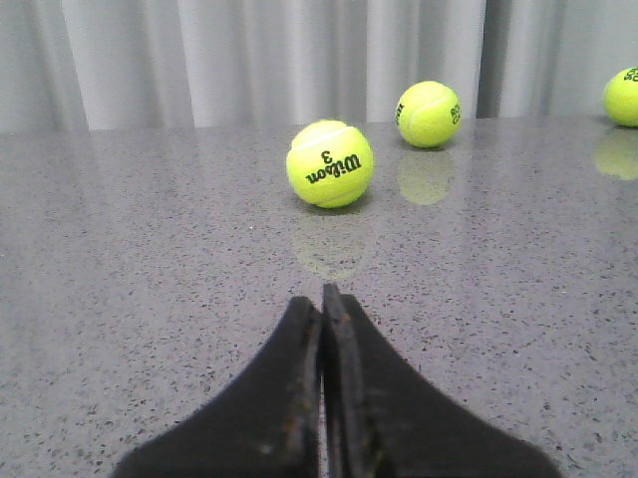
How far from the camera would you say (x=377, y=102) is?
635mm

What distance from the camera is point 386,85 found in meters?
0.625

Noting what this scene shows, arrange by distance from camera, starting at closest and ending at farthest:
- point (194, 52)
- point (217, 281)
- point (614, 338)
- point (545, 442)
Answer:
point (545, 442) → point (614, 338) → point (217, 281) → point (194, 52)

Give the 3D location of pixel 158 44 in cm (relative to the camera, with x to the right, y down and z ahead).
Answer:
(-21.0, -22.4, 63.9)

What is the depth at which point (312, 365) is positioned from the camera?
0.301 feet

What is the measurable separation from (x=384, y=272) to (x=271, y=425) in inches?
9.20

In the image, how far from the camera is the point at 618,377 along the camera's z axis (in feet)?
0.684

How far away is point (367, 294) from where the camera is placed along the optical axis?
27.4cm

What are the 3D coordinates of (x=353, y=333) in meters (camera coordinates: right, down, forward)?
(0.007, 0.023, 0.097)

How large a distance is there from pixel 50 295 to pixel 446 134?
1.236ft

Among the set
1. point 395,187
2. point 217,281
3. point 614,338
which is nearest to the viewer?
point 614,338

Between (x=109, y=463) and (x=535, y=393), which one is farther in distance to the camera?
(x=535, y=393)

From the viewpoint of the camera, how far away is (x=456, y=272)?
29.1 cm

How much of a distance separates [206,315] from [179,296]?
0.027 m

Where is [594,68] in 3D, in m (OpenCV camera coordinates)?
(0.351, -0.190, 0.630)

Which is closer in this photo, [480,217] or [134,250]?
[134,250]

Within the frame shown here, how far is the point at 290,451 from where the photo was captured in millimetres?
60

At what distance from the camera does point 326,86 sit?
25.23 inches

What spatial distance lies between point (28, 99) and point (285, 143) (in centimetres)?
37.3

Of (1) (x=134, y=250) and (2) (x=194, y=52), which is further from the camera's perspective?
(2) (x=194, y=52)

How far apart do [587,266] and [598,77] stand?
447 mm

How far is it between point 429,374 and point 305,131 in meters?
0.214

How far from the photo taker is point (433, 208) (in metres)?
0.379
